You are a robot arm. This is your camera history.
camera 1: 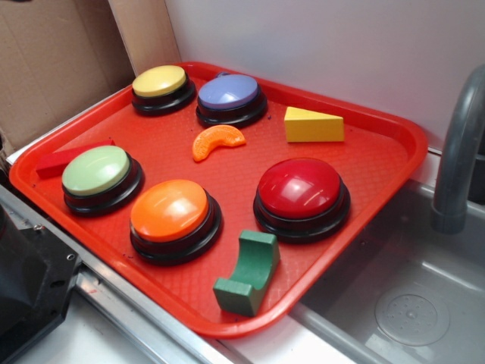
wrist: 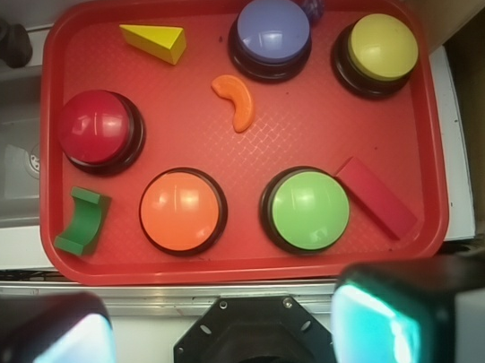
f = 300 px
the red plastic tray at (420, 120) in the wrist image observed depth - 12 inches.
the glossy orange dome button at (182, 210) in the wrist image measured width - 3 inches.
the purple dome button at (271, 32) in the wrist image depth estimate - 11 inches.
